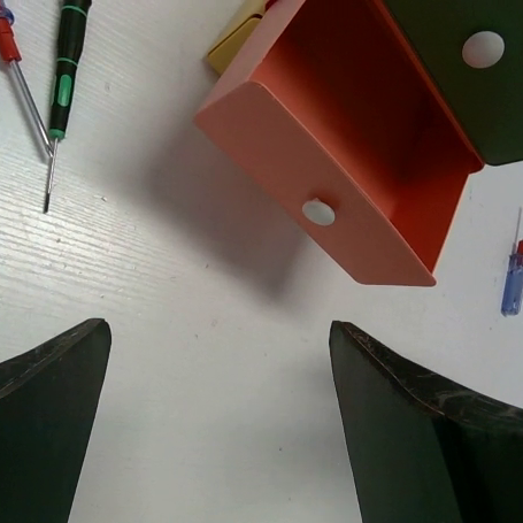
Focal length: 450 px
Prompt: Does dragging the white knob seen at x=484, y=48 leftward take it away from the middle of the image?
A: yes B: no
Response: B: no

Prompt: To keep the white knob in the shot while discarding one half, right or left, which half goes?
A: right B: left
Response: B: left

